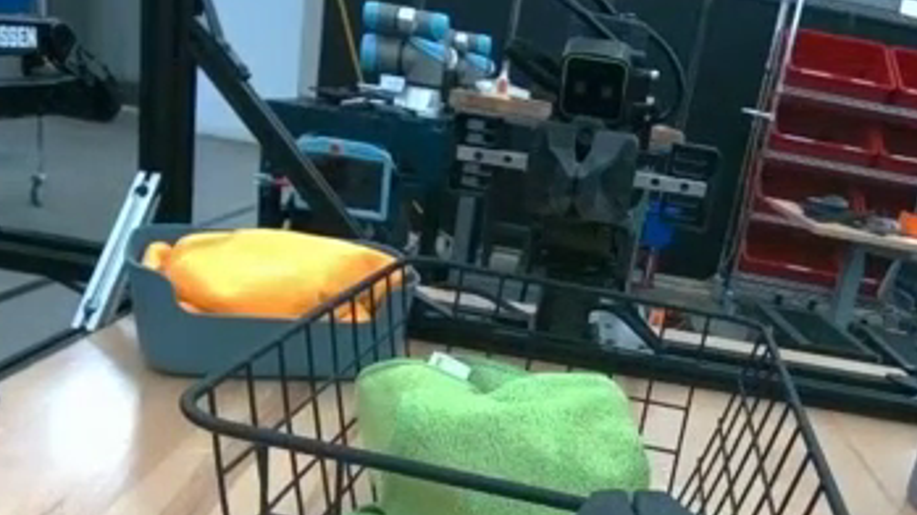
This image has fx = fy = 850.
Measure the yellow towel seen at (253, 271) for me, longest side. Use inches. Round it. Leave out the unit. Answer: 6
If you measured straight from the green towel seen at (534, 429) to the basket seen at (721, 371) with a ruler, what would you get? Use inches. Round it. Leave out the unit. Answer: 17
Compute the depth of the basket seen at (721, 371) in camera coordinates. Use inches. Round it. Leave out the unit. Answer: 29
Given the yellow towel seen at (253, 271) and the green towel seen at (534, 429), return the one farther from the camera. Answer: yellow towel
